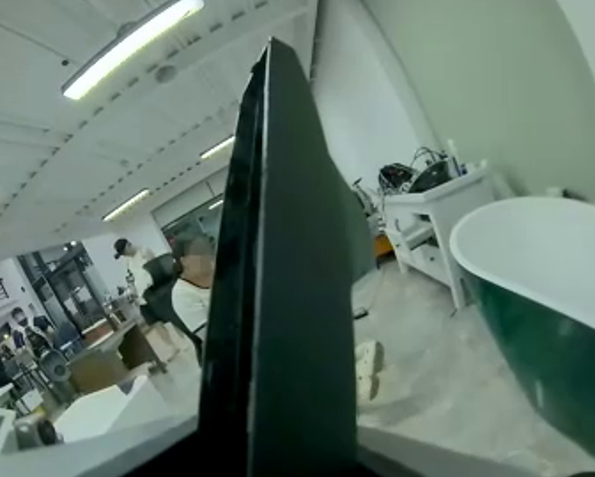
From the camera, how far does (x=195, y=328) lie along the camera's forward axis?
1210 millimetres

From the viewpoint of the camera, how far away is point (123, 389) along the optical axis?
1190mm

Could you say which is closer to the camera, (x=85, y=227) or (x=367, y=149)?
(x=367, y=149)

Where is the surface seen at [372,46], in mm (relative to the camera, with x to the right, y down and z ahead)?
(660, -1612, 2067)

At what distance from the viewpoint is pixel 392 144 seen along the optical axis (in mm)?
2624

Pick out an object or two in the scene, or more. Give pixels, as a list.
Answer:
- flat black nozzle (270,268)

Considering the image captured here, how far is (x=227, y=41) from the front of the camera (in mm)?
2224

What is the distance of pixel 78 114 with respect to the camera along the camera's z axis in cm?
206.4

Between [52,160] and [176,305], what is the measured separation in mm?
2759

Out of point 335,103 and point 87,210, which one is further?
point 87,210

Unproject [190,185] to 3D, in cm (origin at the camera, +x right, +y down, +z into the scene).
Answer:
(-183.9, -97.0, 443.6)

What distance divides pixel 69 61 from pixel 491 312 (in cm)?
292.8

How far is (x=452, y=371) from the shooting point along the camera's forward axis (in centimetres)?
115.4

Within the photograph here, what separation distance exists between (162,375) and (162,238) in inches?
109.30

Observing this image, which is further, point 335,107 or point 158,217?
point 158,217

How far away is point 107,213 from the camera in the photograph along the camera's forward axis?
415.4 centimetres

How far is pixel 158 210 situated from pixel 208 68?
2.719 meters

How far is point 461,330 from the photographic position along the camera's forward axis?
1405mm
